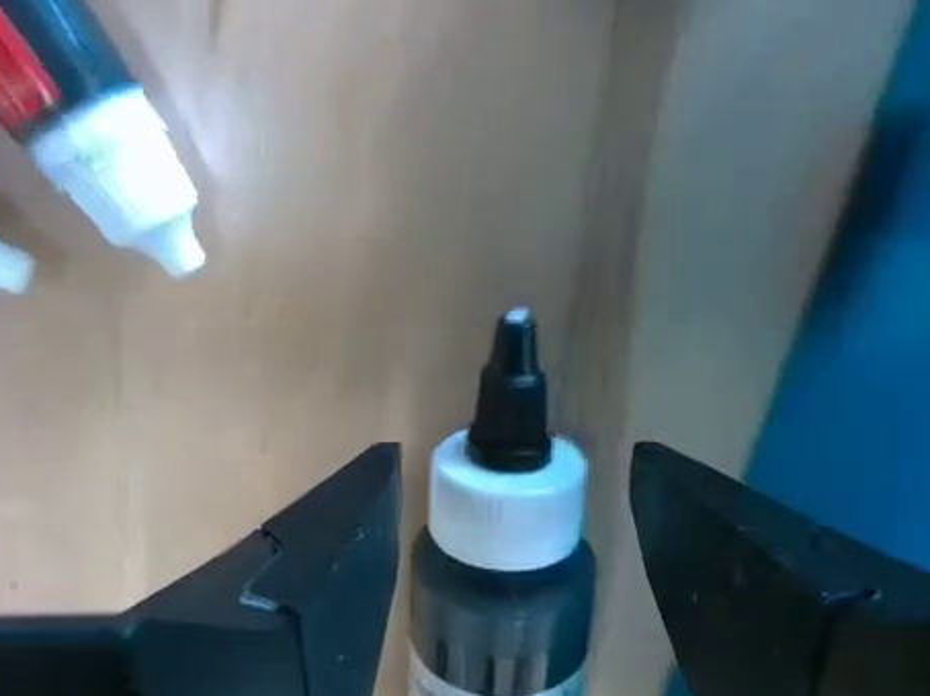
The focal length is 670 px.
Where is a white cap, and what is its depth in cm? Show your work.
Location: (504, 514)
Endpoints: (431, 498), (582, 508)
Size in pixels = sqrt((582 - 431)^2 + (508 - 498)^2) = 151 px
Actual size: about 2.3 cm
Depth = focal length * actual size / size in pixels = 670 * 2.3 / 151 = 10.2 cm
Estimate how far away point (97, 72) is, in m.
0.087
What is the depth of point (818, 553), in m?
0.068
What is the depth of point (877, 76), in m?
0.123
